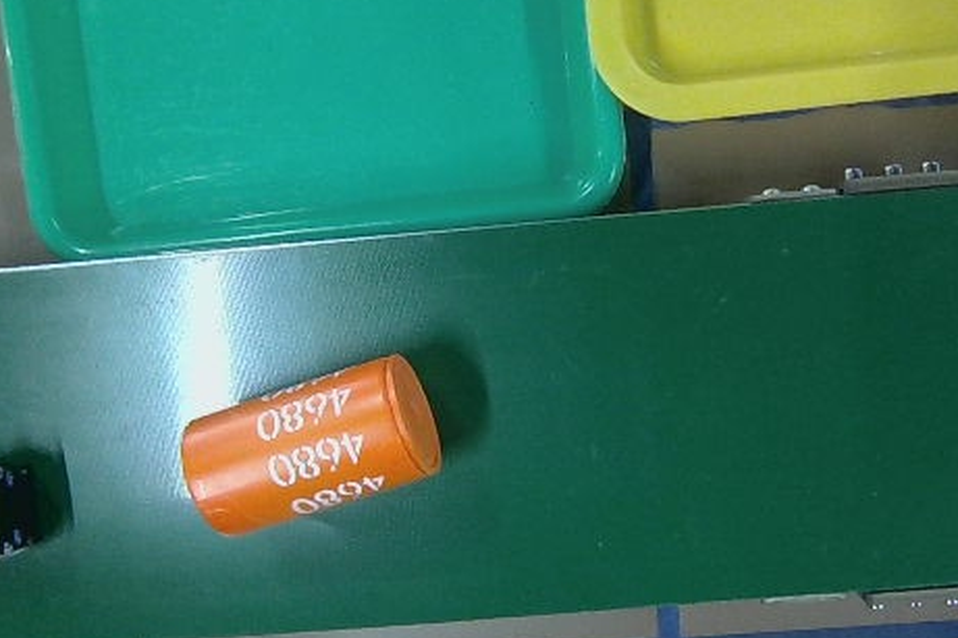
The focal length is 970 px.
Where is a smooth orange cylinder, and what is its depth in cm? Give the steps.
Location: (343, 437)
Opposite edges: (188, 488), (429, 409)
Size in the image = √((429 - 188)² + (488 - 409)²) = 254 px
True size ≈ 9.0 cm
Depth = focal length × true size / size in the image = 970 × 9.0 / 254 = 34.4 cm
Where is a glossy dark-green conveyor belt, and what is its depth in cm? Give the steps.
Location: (755, 397)
Opposite edges: (471, 232), (497, 615)
Size in the image = √((497 - 471)² + (615 - 232)²) = 384 px
True size ≈ 14.6 cm
Depth = focal length × true size / size in the image = 970 × 14.6 / 384 = 36.9 cm
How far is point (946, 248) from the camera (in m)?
0.353
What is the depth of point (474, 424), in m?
0.368
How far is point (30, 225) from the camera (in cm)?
43.3
